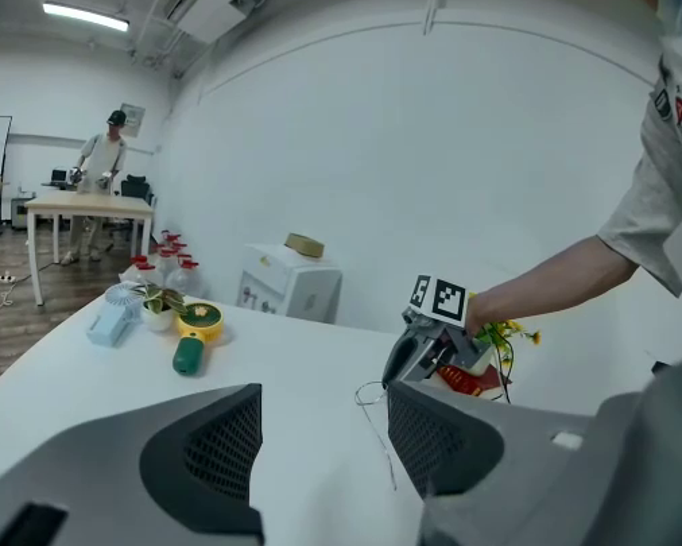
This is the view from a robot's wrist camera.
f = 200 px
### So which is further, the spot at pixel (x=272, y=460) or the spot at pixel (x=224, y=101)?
The spot at pixel (x=224, y=101)

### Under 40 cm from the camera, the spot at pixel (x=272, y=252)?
No

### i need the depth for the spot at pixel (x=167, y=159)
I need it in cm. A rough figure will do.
Around 232 cm

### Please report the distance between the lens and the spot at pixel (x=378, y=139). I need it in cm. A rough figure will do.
Around 78 cm

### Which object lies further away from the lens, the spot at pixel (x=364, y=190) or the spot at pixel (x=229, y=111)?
The spot at pixel (x=229, y=111)

